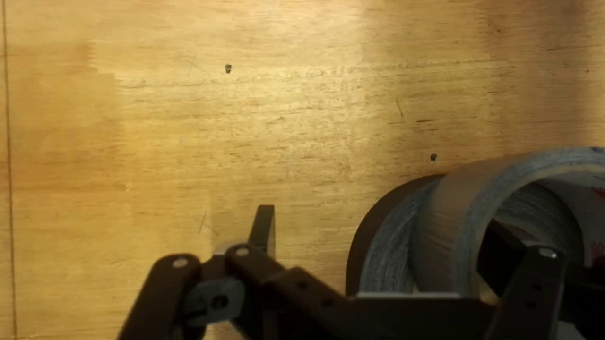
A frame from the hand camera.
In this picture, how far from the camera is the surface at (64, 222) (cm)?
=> 21.9 cm.
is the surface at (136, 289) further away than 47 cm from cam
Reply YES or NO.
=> NO.
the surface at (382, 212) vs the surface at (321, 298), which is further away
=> The surface at (382, 212).
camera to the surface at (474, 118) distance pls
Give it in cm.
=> 22.3 cm.
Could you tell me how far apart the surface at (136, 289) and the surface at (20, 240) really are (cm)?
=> 7.9 cm.
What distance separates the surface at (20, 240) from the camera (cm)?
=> 21.8 cm.
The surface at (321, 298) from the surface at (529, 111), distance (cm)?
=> 20.9 cm.
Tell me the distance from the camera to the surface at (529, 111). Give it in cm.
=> 22.4 cm.
